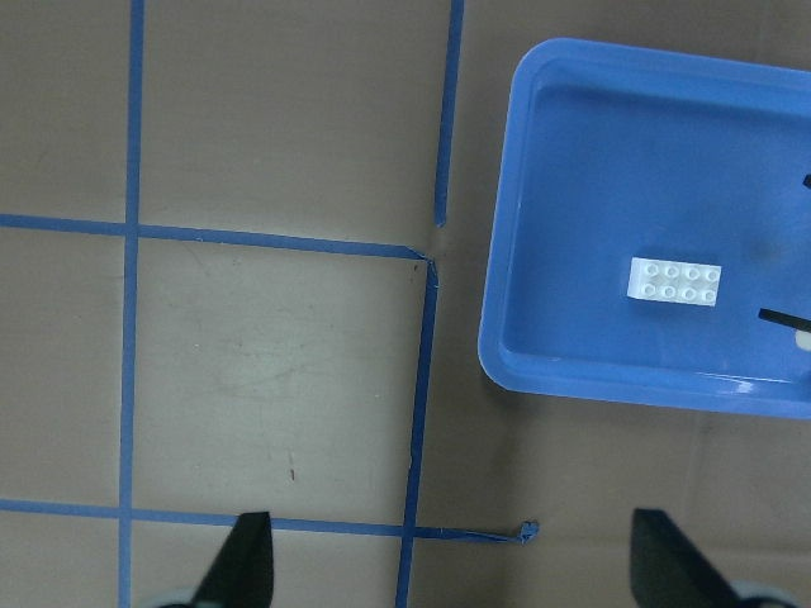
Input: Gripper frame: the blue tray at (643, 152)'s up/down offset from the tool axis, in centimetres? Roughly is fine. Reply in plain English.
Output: Seen from the wrist camera, the blue tray sits off the gripper axis vertically, at 14cm up.
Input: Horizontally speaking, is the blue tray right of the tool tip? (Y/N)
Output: Y
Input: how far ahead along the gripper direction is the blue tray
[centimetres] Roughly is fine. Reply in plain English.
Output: The forward offset of the blue tray from the gripper's fingertips along the approach axis is 33cm.
